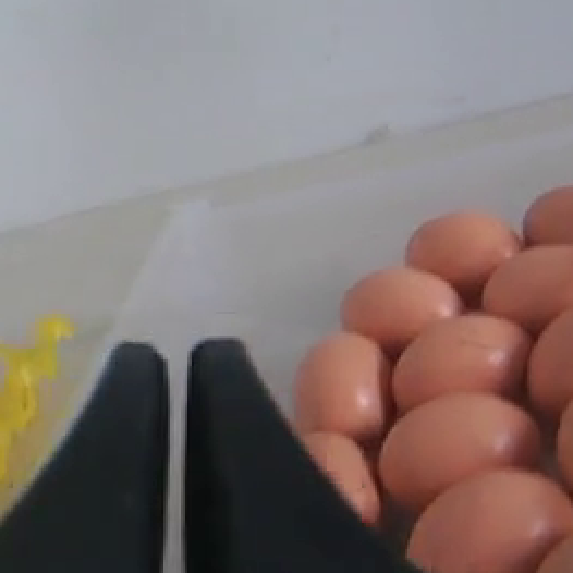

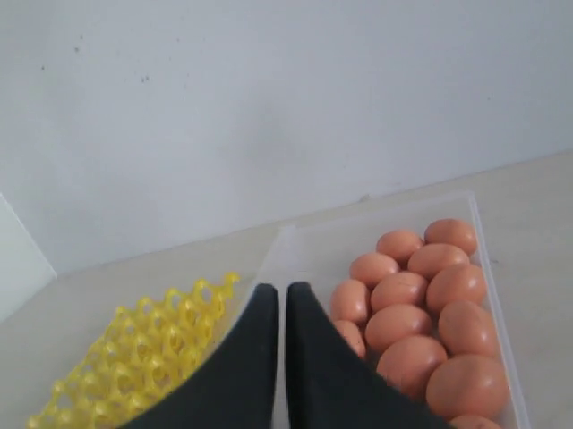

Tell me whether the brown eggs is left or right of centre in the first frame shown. Right.
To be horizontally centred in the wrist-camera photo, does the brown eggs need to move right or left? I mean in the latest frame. Left.
